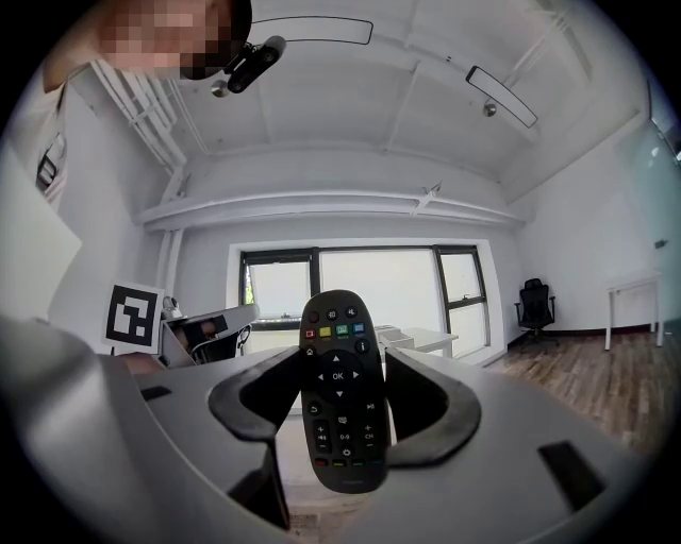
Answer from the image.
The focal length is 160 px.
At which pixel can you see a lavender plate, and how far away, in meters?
I don't see the lavender plate anywhere in the frame.
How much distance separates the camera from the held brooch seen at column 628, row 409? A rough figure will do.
I'd need a view that shows the held brooch, and this one doesn't.
So how far is point column 273, row 194 from point column 396, row 268? A rough figure will do.
approximately 1.6 m
camera to point column 313, row 165 distance pls
A rough figure will do.
approximately 1.7 m
Verify: point column 379, row 168 has smaller depth from the camera than the remote control seen at column 341, row 387. Answer yes or no.
no
